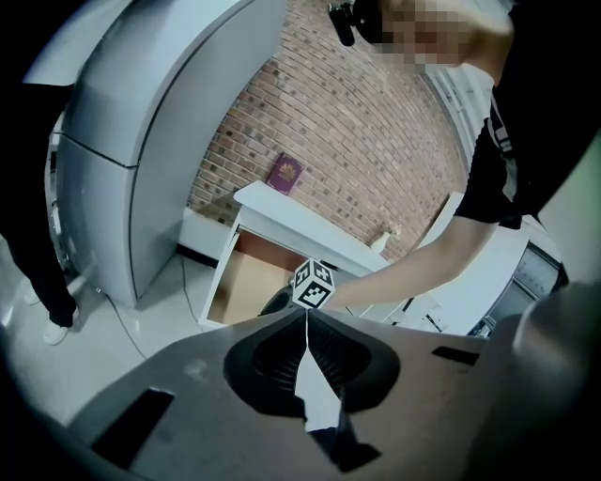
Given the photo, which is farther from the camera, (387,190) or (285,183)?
(387,190)

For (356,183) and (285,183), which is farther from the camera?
(356,183)

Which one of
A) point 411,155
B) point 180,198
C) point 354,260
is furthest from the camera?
point 411,155

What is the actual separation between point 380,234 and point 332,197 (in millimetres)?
629

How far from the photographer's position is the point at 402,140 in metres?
0.858

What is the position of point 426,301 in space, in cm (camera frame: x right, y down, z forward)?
(119.9, 58.3, 106.7)

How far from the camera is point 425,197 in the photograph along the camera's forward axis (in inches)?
45.88

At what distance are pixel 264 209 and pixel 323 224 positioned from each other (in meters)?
0.469

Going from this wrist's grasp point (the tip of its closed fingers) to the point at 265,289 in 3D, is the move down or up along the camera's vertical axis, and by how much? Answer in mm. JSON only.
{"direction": "down", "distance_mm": 120}

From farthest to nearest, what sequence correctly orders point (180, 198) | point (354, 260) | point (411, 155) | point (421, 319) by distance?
1. point (421, 319)
2. point (411, 155)
3. point (180, 198)
4. point (354, 260)

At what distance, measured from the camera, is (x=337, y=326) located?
7.2 centimetres

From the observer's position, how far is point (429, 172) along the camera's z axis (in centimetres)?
103.9

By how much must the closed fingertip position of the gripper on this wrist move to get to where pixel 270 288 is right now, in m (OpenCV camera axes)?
(-0.127, 0.120, 0.386)

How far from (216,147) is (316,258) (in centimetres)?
84.2

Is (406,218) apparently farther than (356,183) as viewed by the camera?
Yes

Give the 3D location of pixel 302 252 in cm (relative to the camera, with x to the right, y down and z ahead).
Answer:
(-0.2, 3.7, 47.3)

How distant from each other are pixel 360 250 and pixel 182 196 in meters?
1.063

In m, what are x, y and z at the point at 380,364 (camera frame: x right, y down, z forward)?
(0.029, 0.047, 0.040)

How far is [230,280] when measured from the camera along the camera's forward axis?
429 mm

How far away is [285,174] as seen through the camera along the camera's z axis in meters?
0.798

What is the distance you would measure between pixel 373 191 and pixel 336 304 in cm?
100.0

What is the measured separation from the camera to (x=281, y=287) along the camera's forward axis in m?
0.523

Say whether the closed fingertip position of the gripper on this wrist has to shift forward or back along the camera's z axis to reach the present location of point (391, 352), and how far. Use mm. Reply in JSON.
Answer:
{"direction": "back", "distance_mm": 68}

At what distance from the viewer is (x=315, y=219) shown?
0.774m

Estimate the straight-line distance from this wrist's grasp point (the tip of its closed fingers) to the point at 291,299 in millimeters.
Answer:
233

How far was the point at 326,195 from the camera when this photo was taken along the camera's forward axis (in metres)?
0.963

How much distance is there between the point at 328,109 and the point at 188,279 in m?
1.388
